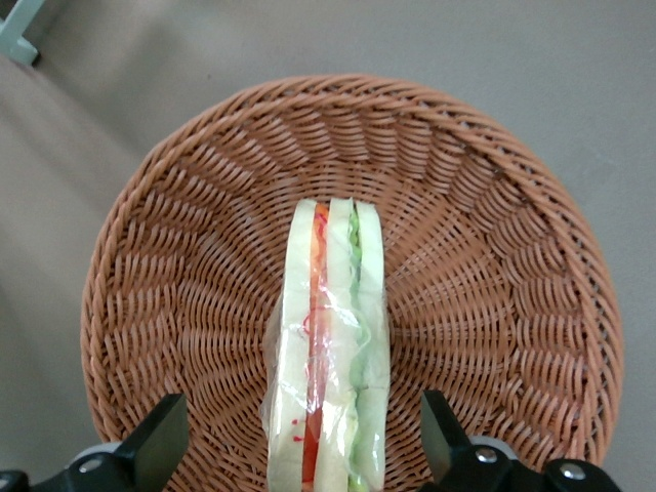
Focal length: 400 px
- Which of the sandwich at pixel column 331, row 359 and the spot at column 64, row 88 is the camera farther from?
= spot at column 64, row 88
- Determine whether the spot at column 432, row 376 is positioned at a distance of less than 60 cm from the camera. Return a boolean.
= true
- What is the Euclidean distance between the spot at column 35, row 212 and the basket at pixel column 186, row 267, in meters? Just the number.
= 0.136
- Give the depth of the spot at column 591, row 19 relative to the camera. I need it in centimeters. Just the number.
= 23.9
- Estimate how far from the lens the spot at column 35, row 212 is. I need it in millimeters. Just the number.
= 302
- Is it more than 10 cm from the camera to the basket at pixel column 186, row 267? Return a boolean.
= true
